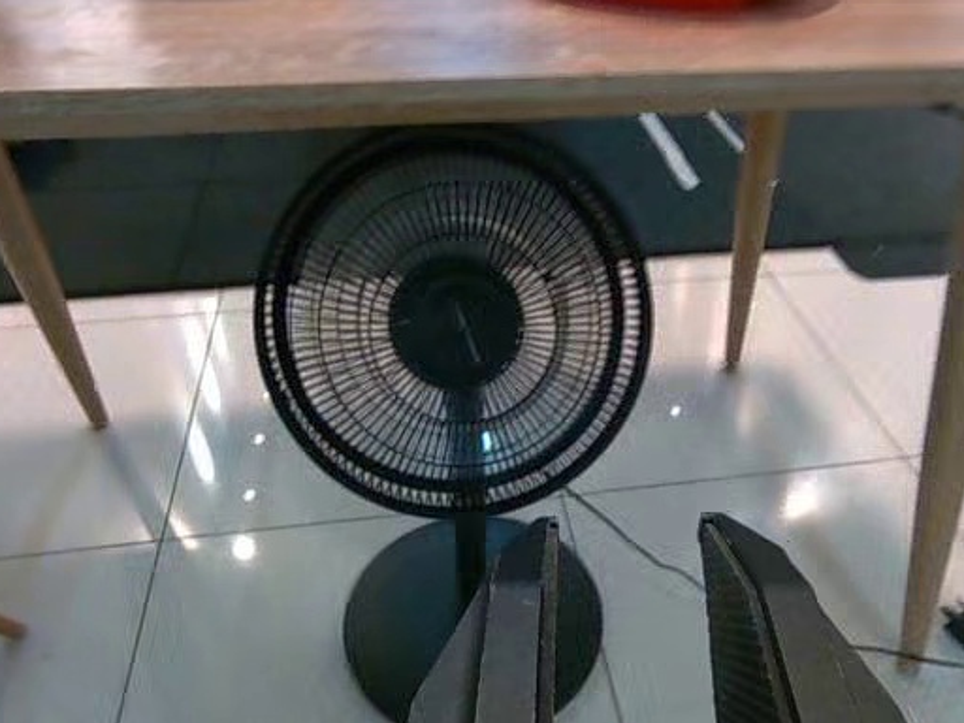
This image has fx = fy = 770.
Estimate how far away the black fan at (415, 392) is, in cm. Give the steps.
True span ≈ 27.8 cm
Endpoints: (259, 277), (550, 491)
Span in the image = √((550 - 259)² + (491 - 277)²) = 361 px
Depth = focal length · true span / span in the image = 770 · 27.8 / 361 = 59.3 cm
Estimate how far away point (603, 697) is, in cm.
87.4
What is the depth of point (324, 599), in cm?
95.4
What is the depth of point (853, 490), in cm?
112.4
